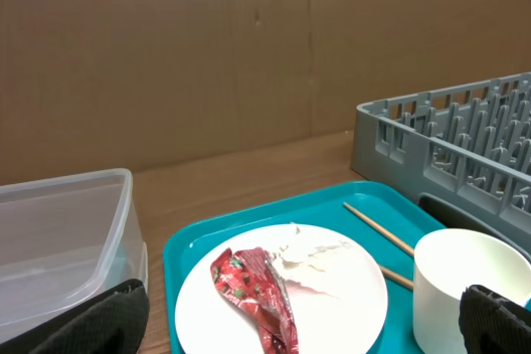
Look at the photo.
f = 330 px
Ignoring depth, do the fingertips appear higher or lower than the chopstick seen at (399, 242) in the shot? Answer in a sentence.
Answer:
The fingertips are lower in the shot.
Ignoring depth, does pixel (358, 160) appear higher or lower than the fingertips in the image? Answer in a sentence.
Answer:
In the image, pixel (358, 160) appears higher than the fingertips.
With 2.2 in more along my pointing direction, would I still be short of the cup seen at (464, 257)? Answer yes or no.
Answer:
yes
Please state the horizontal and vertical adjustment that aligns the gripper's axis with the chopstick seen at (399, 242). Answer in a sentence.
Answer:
It's 4.2 in right and 6.0 in down in the gripper's frame.
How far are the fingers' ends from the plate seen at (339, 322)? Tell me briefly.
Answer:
About 8.1 in.
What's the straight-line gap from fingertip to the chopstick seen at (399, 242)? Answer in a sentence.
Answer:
It's 11.7 in.
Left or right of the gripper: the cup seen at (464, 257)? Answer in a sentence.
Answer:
I'm going with right.
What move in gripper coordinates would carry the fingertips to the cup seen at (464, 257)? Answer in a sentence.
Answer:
The fingertips will meet the cup seen at (464, 257) after a gripper-frame move of 5.1 in right, 3.9 in down and 5.4 in forward.
